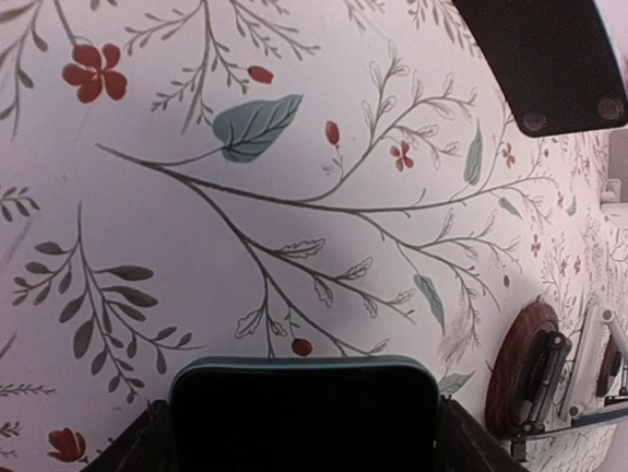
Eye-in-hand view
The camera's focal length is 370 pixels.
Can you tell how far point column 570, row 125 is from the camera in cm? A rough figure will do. 16
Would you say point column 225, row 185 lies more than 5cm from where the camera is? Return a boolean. true
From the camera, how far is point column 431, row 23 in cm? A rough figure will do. 15
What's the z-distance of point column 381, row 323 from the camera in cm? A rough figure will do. 14
